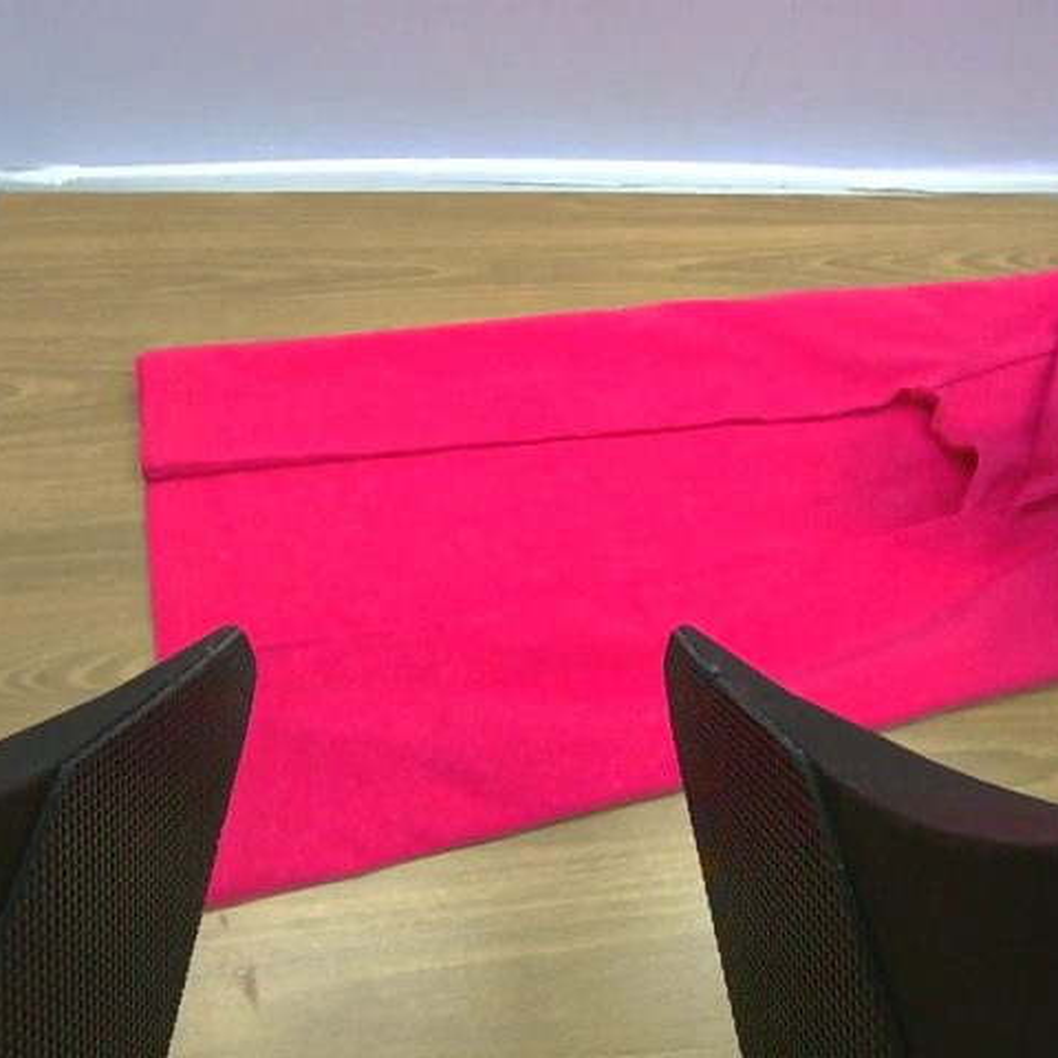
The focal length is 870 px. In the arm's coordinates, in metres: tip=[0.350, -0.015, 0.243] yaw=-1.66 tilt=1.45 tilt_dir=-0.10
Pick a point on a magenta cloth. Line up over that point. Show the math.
Magenta cloth: at (457, 530)
Spot straight below the gripper: (434, 896)
Offset right in the image ≈ 0.005 m
Offset up in the image ≈ 0.165 m
Image right, in the arm's axes = (cos(yaw), sin(yaw)) = (cos(-1.66), sin(-1.66)) = (-0.089, -0.996)
Image up, in the arm's axes = (-sin(yaw), cos(yaw)) = (0.996, -0.089)
Move = offset right × image right + offset up × image up = 0.005 × (-0.089, -0.996) + 0.165 × (0.996, -0.089) = (0.164, -0.020) m
Target = tip + move = (0.350, -0.015) + (0.164, -0.020) = (0.514, -0.035) m
Distance to move = √(0.164² + (-0.020)²) = 0.165 m
Lined up before moving (within 0.02 m)? 0.165 ≥ 0.02, so no
